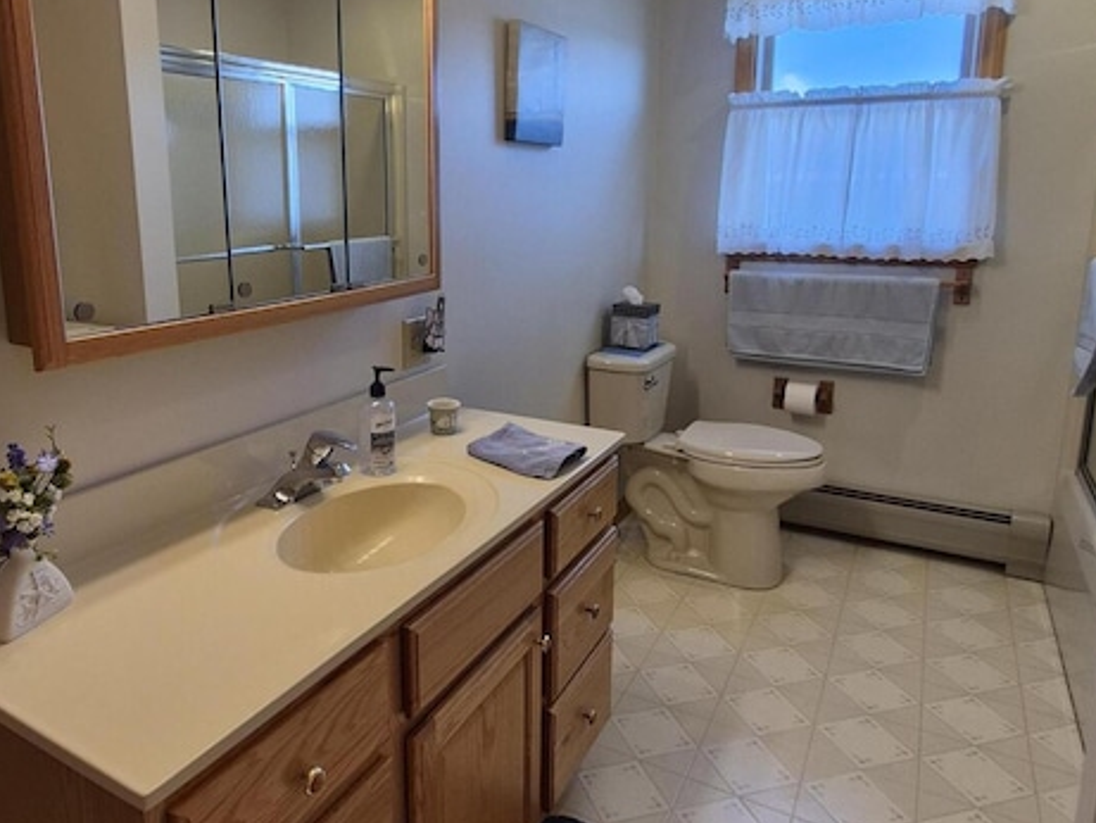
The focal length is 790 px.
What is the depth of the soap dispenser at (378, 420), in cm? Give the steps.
Endpoints: (383, 365), (380, 476)
True size ≈ 21.3 cm
Size in the image = √((383 − 380)² + (476 − 365)²) = 111 px
Distance = focal length × true size / size in the image = 790 × 21.3 / 111 = 151.6 cm
